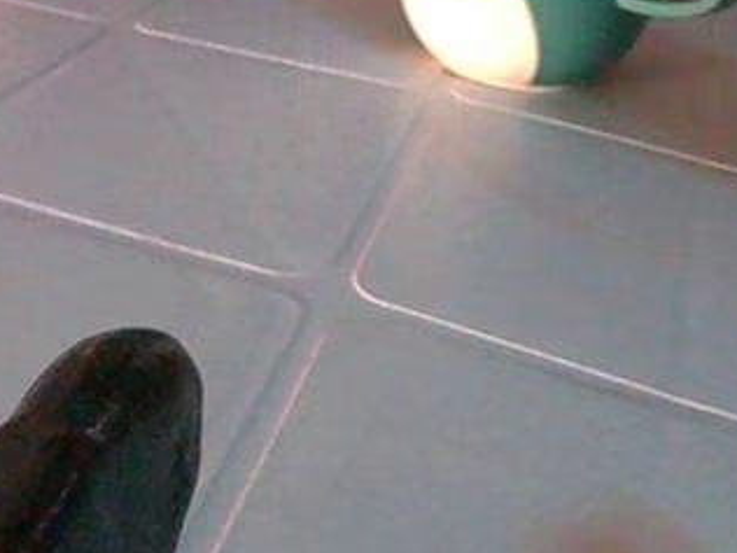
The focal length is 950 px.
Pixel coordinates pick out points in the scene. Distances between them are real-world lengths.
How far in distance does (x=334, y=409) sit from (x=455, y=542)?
33mm

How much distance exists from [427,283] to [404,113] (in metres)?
0.085

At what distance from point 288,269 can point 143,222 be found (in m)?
0.034

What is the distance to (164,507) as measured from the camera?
0.091 m

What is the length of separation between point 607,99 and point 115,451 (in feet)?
0.751

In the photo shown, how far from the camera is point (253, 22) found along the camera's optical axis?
12.33 inches

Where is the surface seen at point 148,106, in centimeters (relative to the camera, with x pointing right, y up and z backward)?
(-5.6, 4.4, -25.1)

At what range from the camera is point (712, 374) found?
0.548 feet

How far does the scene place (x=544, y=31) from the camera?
0.848ft

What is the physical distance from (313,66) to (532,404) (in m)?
0.157

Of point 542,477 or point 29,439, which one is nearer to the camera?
point 29,439

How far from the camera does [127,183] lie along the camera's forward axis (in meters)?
0.214

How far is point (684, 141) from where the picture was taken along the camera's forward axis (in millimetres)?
256

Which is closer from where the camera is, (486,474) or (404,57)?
(486,474)

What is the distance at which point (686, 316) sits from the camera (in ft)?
0.598

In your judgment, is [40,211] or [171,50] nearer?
[40,211]

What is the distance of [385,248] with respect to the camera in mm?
196

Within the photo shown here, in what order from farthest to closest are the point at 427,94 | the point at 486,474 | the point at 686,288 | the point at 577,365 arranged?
1. the point at 427,94
2. the point at 686,288
3. the point at 577,365
4. the point at 486,474

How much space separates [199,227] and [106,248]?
1.9cm

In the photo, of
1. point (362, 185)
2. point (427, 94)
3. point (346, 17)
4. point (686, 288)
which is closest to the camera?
point (686, 288)

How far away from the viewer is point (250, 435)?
0.146 m

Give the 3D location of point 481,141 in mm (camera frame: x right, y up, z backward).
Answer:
(30, 35, -245)

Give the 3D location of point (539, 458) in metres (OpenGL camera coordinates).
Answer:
(0.027, -0.029, -0.145)
